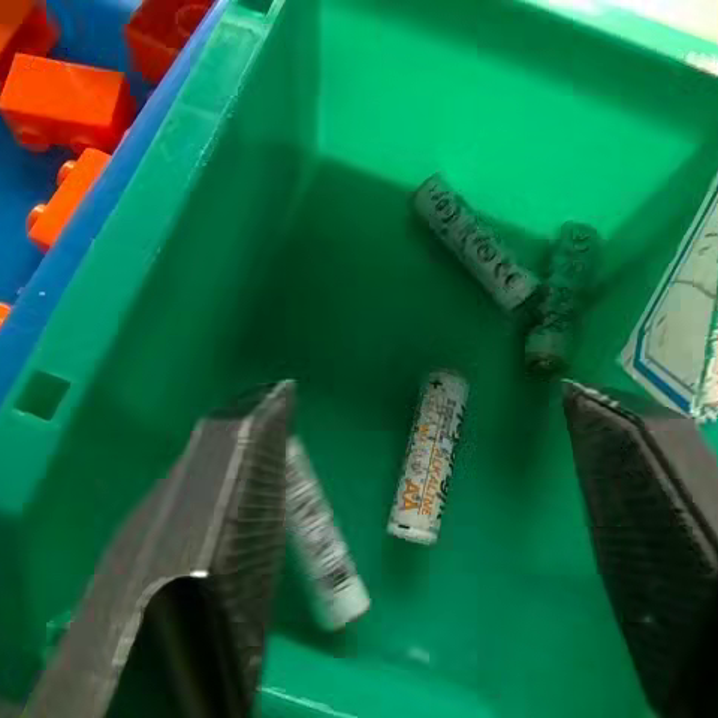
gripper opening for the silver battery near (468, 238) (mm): 14
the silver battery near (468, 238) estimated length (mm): 50
